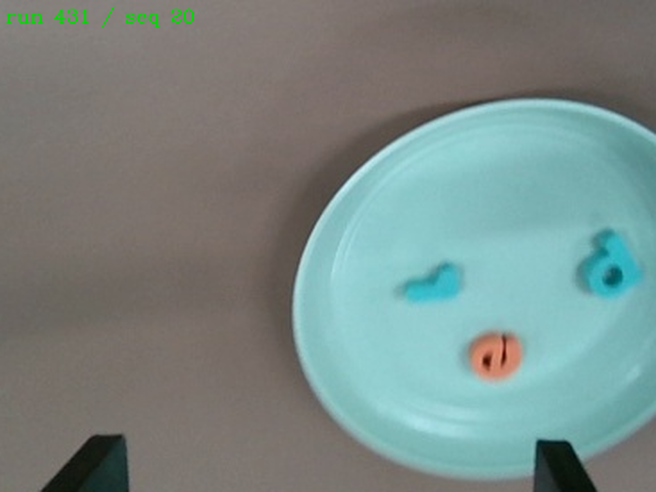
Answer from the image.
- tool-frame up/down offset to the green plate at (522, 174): up by 5.5 cm
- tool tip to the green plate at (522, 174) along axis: 15.4 cm
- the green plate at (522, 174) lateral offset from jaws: right by 7.5 cm
